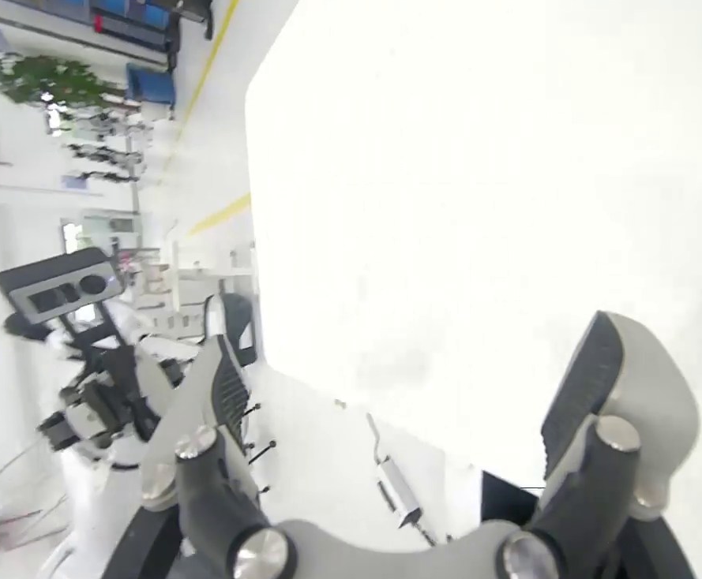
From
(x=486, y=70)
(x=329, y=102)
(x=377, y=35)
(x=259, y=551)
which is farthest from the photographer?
(x=329, y=102)

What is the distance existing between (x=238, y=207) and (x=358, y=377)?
3109 millimetres

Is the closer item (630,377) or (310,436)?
(630,377)

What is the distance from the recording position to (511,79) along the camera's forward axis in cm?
25.9

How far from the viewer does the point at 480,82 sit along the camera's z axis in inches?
11.15

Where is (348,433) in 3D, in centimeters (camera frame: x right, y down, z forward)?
(0.0, 79.5, 188.9)

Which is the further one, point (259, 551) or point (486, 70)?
point (486, 70)

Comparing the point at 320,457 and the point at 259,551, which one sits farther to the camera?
the point at 320,457

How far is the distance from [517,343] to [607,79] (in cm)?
18.1

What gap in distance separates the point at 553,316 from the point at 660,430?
18.8 cm

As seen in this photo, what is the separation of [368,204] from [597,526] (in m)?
0.403

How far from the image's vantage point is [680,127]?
170 mm

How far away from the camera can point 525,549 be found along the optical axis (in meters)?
0.051

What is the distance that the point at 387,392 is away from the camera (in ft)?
1.358

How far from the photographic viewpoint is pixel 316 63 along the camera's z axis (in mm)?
528

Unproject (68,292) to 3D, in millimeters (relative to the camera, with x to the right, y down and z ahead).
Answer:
(-213, 5, 305)

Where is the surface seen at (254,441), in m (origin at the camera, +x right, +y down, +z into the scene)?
(-0.896, 1.477, 3.437)

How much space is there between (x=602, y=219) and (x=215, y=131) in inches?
158.17

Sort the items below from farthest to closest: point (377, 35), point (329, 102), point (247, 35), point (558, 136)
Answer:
1. point (247, 35)
2. point (329, 102)
3. point (377, 35)
4. point (558, 136)

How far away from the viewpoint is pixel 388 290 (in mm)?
404

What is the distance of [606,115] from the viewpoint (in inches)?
7.94

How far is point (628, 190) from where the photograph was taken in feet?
0.628

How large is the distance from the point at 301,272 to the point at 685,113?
0.517 meters
